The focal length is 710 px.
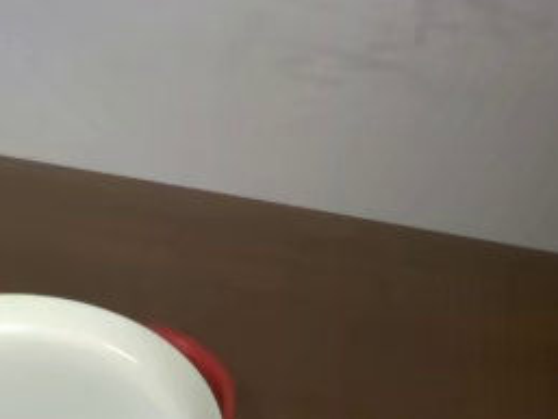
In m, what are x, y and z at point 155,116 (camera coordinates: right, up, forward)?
(-0.107, 0.080, 0.601)

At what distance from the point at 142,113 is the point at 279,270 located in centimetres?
18.5

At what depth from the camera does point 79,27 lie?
565mm

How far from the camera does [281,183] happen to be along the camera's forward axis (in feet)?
2.078

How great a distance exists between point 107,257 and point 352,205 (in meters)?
0.245

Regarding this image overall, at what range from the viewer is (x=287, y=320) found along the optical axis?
1.546 feet

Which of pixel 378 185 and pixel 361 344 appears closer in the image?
pixel 361 344

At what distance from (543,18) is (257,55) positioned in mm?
214

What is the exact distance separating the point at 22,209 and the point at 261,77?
222 mm

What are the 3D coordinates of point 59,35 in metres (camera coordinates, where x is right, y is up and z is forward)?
(-0.181, 0.145, 0.567)

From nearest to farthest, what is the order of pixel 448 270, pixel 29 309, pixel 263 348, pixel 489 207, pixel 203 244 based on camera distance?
pixel 29 309
pixel 263 348
pixel 203 244
pixel 448 270
pixel 489 207

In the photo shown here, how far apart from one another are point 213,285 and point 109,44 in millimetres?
227

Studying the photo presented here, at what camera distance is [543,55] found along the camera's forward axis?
1.968ft

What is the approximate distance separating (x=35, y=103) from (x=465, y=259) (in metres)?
0.386

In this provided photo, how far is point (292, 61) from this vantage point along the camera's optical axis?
0.589m

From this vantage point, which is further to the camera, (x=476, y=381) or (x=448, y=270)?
(x=448, y=270)

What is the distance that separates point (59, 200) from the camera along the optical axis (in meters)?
0.552

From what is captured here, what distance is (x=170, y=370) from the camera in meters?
0.366

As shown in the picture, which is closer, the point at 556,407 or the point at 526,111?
the point at 556,407

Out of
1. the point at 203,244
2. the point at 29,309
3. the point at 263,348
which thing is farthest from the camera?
the point at 203,244

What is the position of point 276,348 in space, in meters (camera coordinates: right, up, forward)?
(-0.003, -0.086, 0.439)

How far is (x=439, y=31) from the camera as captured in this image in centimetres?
58.7

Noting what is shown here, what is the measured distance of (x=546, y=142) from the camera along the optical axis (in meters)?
0.631
